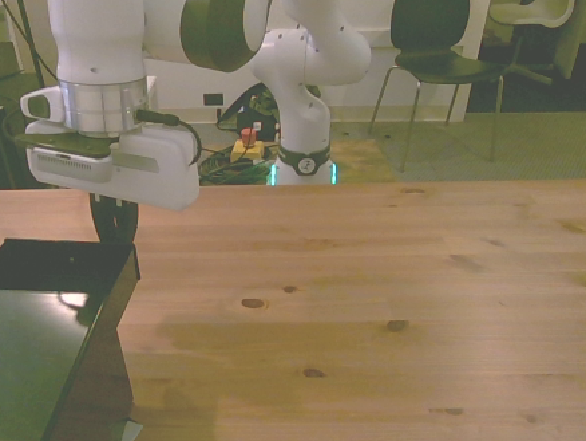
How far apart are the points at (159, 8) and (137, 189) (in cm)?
17.6
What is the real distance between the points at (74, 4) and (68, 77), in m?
0.064
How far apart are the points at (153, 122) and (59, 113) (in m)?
0.091
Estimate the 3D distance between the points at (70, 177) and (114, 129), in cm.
9.8
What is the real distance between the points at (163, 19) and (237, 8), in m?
0.074
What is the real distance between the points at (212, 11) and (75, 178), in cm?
22.4
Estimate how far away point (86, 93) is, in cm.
48.3
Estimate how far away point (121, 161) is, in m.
0.532
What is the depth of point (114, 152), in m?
0.531
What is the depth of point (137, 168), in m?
0.524
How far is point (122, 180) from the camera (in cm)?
53.8
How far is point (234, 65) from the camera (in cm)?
52.1
